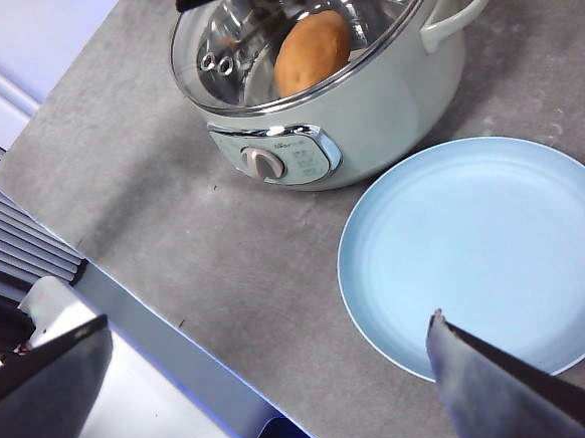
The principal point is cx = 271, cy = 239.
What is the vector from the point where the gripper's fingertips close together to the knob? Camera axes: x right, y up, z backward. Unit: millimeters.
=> (-8, 90, -247)
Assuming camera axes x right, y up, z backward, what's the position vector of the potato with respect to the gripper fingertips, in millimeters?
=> (38, 189, -255)
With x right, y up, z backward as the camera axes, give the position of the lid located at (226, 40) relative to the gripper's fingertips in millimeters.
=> (-45, 229, -330)
